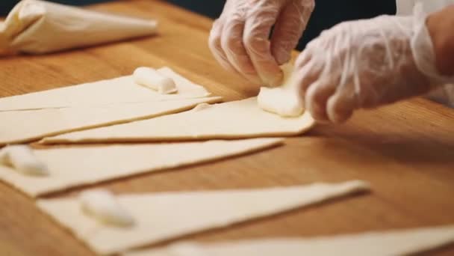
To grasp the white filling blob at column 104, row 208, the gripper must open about 0.02 metres.
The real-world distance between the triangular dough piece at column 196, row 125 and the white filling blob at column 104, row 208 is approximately 0.17 metres.
